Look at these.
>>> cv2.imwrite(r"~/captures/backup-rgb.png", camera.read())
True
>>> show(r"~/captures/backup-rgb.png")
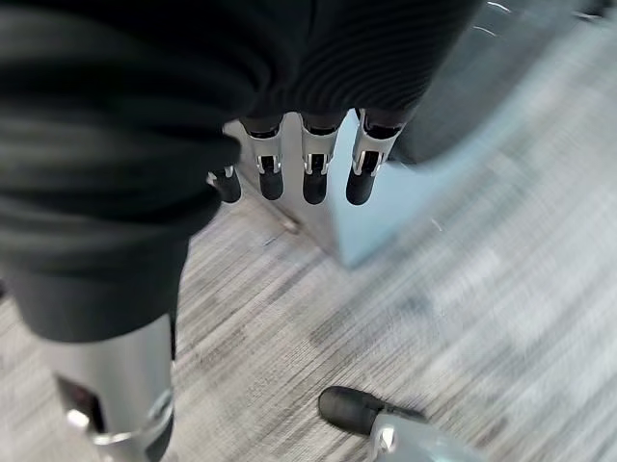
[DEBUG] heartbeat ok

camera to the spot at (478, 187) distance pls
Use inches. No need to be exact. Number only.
26

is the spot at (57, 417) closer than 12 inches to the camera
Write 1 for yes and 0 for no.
0

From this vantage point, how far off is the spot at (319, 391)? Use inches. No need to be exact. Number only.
23

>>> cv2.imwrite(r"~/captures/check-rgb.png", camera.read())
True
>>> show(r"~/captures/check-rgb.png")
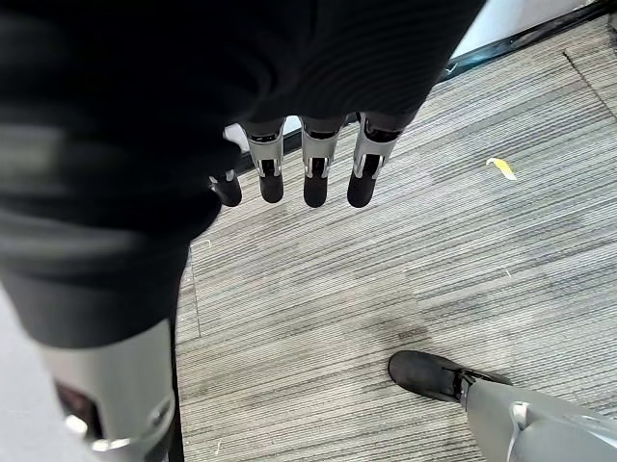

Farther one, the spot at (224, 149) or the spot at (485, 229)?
spot at (485, 229)

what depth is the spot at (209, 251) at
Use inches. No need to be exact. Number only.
30

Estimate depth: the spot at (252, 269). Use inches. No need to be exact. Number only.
28

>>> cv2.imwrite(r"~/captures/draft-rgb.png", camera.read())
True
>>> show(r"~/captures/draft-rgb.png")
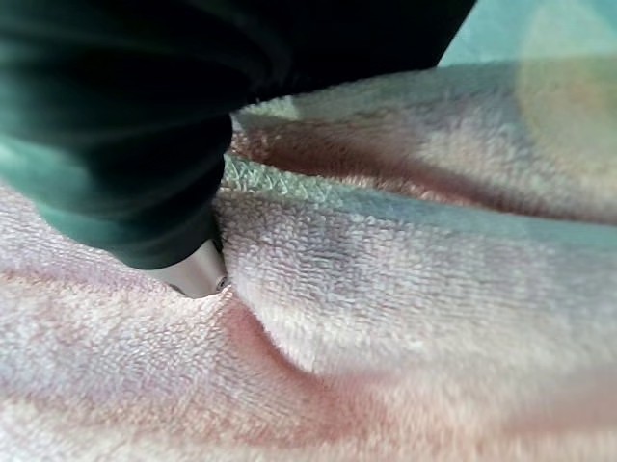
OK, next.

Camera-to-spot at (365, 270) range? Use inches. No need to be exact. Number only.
3

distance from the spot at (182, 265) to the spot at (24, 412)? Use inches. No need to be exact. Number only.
3

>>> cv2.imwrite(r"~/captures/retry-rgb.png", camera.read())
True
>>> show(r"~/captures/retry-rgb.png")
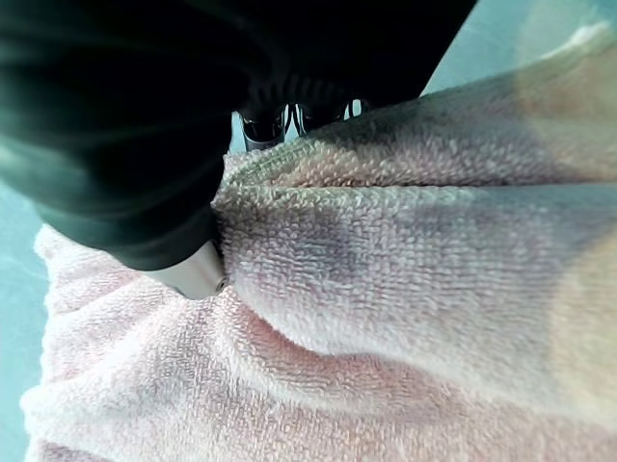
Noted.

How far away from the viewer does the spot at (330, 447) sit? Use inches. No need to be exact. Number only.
4

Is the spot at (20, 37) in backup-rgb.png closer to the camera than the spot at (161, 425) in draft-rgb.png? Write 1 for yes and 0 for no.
1

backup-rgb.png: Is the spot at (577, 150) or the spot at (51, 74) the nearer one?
spot at (51, 74)

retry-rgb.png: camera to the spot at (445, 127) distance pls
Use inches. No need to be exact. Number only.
3

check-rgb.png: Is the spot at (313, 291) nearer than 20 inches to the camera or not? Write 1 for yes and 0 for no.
0

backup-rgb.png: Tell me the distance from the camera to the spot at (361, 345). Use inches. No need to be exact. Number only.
24

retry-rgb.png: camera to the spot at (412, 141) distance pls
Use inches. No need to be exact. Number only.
3

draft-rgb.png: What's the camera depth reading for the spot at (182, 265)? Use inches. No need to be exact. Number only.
3

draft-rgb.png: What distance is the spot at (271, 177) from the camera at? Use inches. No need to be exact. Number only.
3

